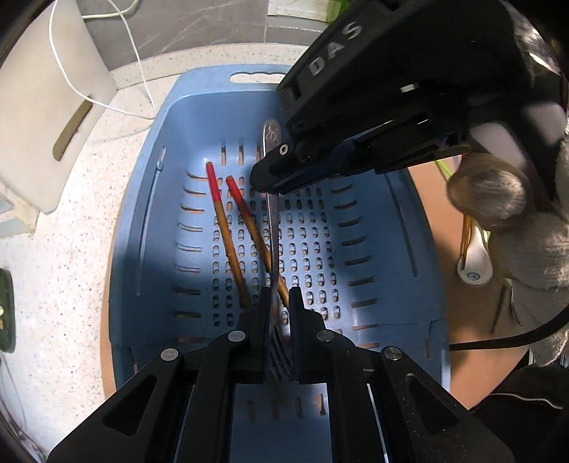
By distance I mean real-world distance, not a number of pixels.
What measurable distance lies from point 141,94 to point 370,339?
45.3 centimetres

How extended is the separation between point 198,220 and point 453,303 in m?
0.25

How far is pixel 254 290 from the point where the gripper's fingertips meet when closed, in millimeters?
38

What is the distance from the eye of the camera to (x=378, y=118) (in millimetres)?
64

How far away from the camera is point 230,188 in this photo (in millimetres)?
187

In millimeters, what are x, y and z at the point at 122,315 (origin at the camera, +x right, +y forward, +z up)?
(-81, 85, -40)

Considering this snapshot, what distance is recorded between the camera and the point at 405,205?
0.420 feet

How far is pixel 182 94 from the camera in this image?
143 mm

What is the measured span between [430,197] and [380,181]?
10.4 centimetres

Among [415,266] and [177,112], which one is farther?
[177,112]

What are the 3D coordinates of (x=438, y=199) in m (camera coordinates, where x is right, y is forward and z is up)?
(0.178, 0.201, 0.042)

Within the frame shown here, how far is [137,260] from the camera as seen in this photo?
4.19 inches

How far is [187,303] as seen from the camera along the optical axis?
0.15 m

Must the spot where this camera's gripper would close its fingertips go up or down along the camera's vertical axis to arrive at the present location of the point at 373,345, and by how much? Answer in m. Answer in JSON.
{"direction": "down", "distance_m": 0.050}

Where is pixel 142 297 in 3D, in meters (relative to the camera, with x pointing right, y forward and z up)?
(-0.080, 0.105, -0.035)

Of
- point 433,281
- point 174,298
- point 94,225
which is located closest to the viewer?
point 433,281

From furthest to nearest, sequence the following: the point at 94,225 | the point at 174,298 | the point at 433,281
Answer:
1. the point at 94,225
2. the point at 174,298
3. the point at 433,281

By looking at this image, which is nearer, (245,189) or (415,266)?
(415,266)

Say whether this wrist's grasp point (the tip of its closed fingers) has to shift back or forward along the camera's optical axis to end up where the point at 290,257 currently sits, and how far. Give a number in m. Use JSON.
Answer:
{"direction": "forward", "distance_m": 0.042}

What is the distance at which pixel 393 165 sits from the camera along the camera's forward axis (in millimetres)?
112

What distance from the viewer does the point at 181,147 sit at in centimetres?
16.4

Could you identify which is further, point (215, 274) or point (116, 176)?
point (116, 176)

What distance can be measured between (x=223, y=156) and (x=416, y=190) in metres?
0.17

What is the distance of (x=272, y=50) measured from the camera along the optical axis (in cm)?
27.4

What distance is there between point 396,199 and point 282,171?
0.08 metres

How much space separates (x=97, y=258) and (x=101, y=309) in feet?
0.17

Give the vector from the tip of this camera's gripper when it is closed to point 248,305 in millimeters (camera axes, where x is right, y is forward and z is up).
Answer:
(-24, 26, -16)
